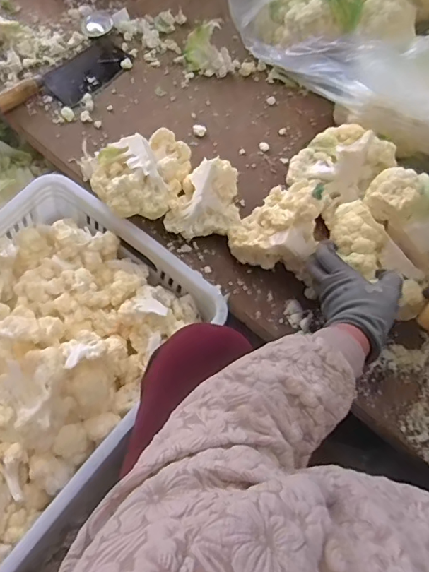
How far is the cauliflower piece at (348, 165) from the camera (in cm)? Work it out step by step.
Endpoints: (322, 211), (395, 145)
True size ≈ 14.5 cm
Size in pixels = sqrt((395 - 322)^2 + (211 - 145)^2) = 98 px
Focal length ≈ 460 px
Depth = focal length * true size / size in pixels = 460 * 14.5 / 98 = 68.1 cm
